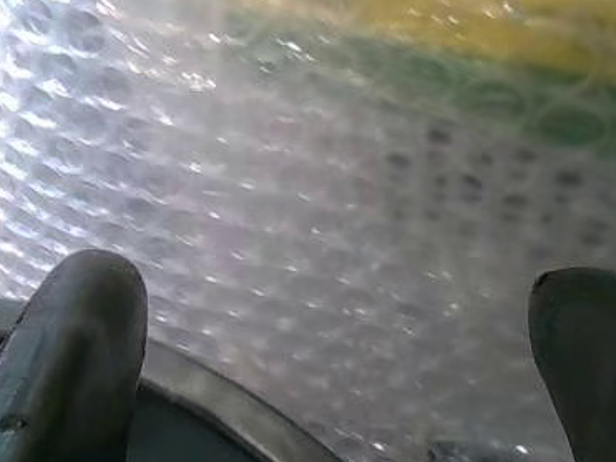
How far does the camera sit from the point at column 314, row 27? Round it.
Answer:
4 inches
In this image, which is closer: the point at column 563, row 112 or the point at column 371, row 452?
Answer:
the point at column 563, row 112
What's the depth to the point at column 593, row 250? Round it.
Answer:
4 inches
